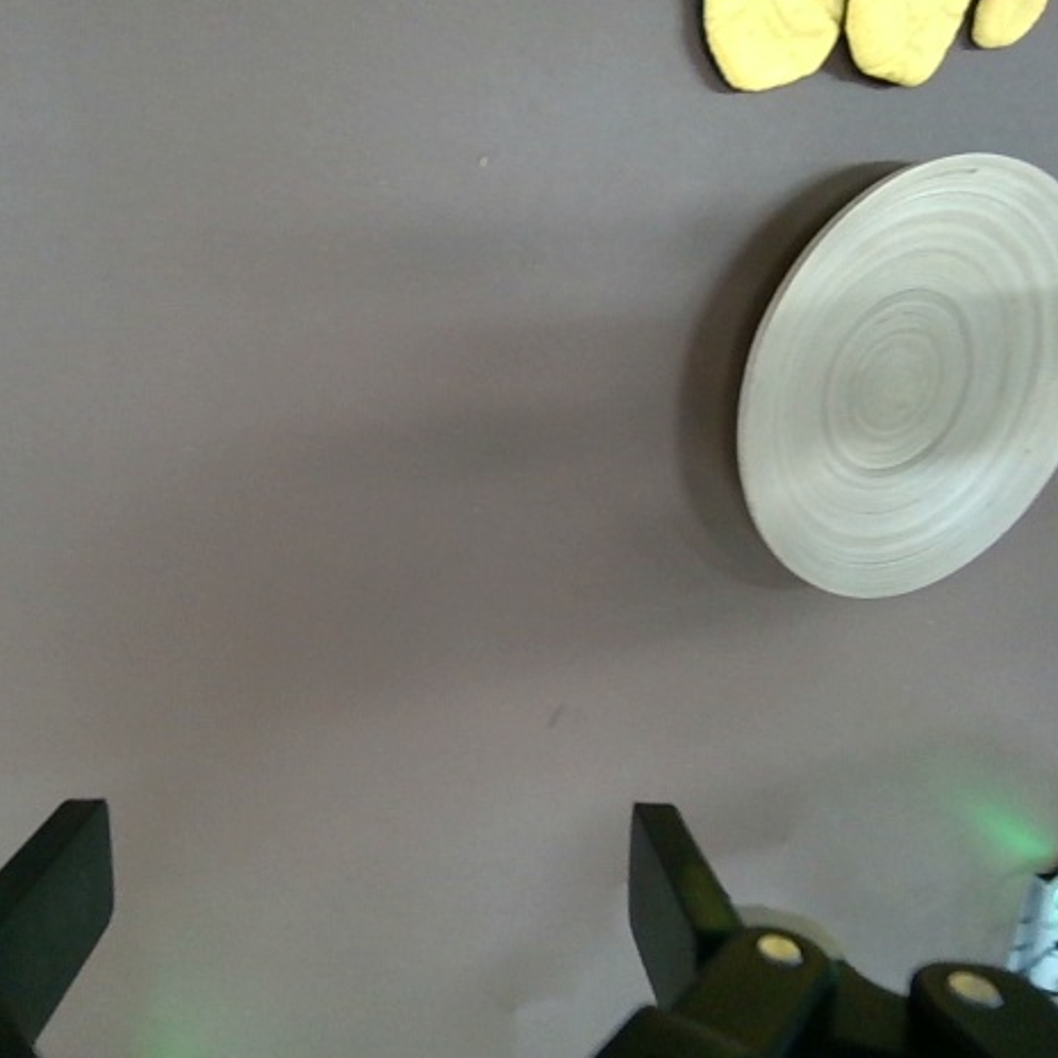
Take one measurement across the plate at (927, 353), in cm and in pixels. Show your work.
True size ≈ 29.5 cm
Edges: (815, 584), (1024, 165)
Apparent size = √((1024 - 815)² + (584 - 165)²) = 468 px
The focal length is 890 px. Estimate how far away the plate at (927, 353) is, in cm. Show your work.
Depth = focal length · true size / apparent size = 890 · 29.5 / 468 = 56.1 cm
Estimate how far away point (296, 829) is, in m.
0.606
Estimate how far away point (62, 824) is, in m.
0.140
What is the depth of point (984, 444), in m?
0.638
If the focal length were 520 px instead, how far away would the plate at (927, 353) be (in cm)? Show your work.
Depth = focal length · true size / apparent size = 520 · 29.5 / 468 = 32.8 cm
